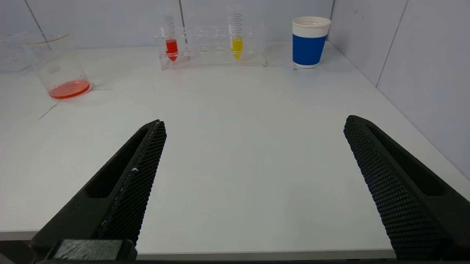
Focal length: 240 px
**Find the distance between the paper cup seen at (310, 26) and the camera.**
45.6 cm

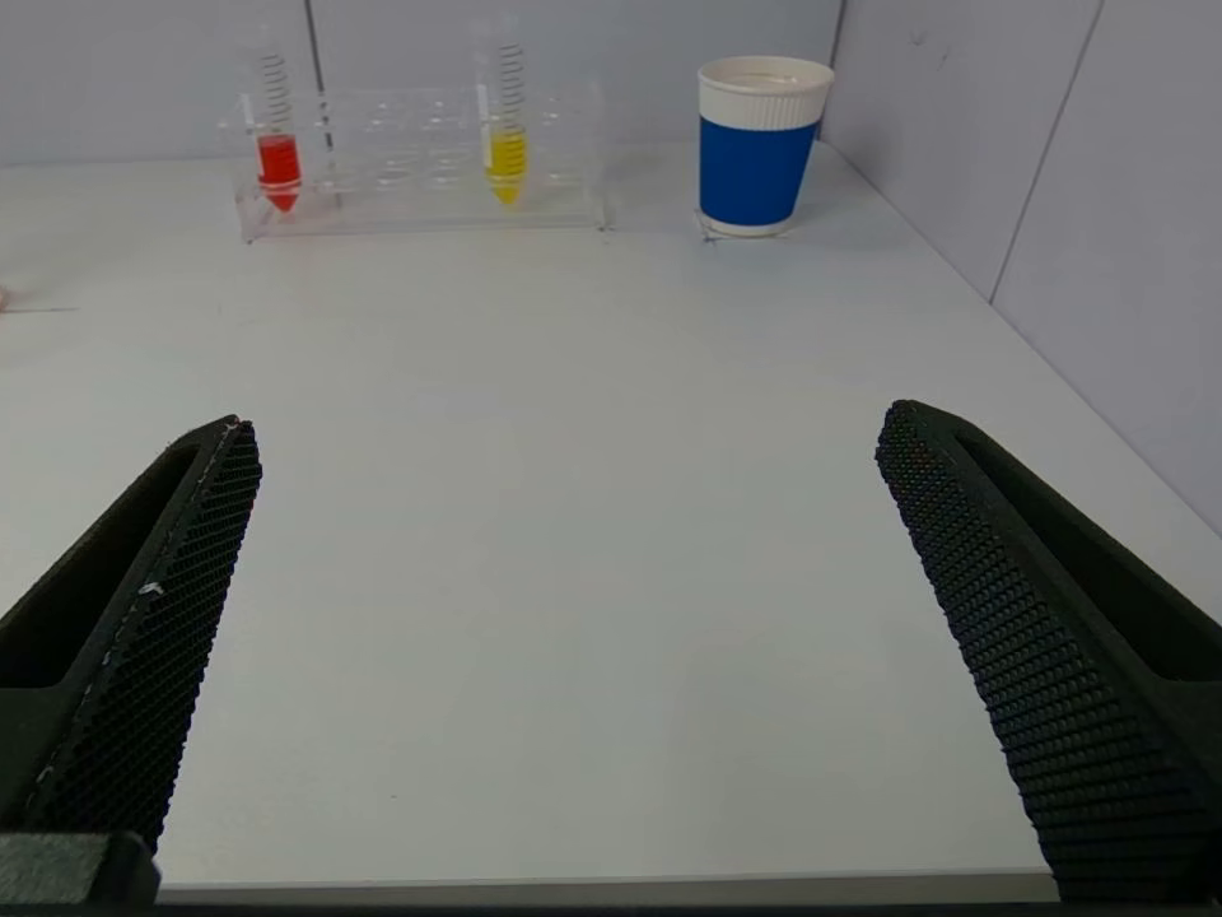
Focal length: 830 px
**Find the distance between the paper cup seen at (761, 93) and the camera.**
45.5 cm

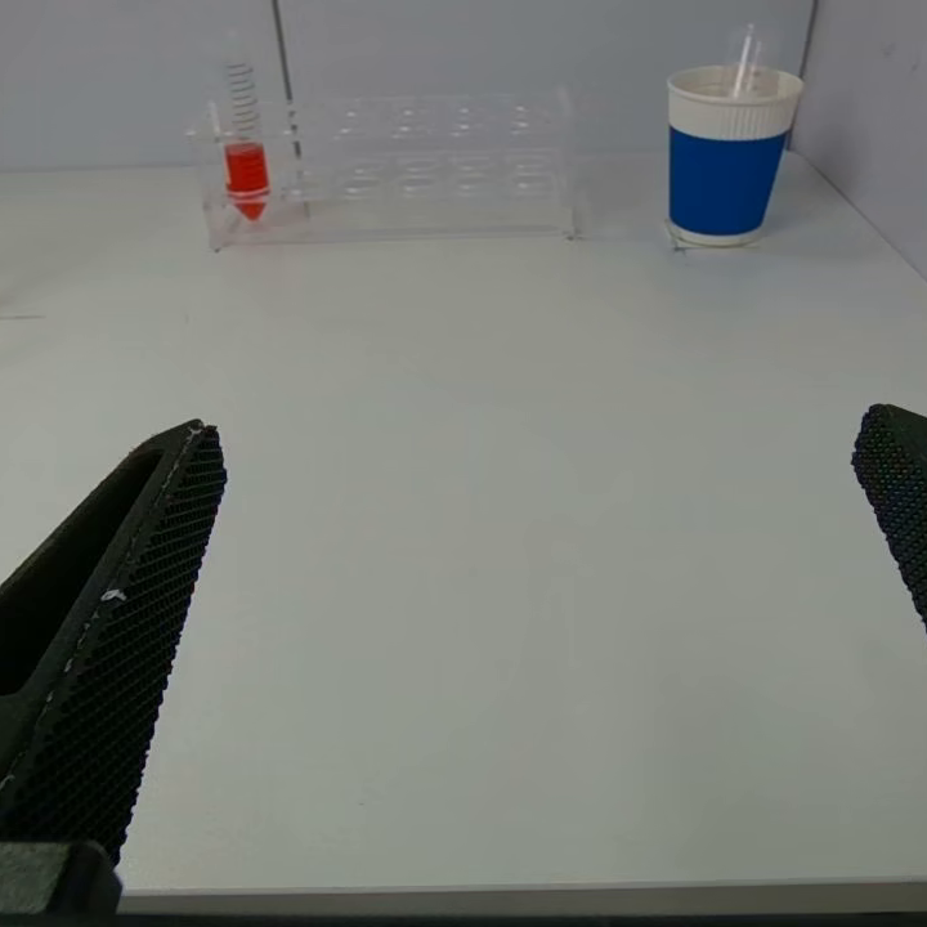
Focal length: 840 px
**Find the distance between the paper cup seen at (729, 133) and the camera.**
47.1 cm

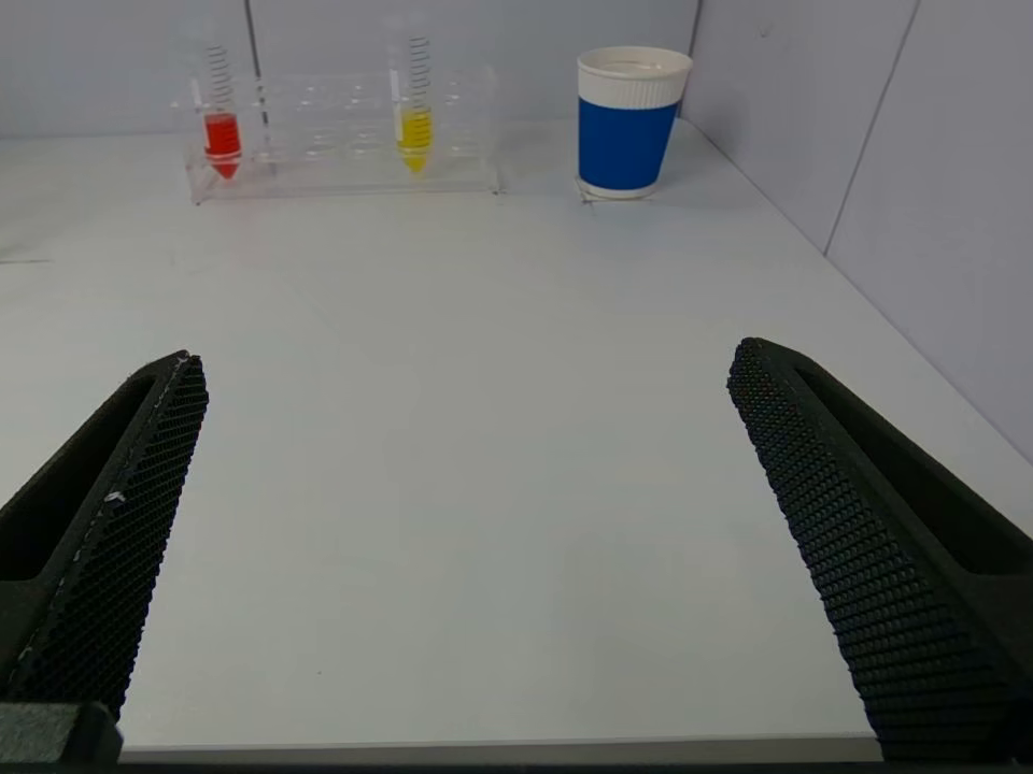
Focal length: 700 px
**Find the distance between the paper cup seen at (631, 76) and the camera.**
45.4 cm

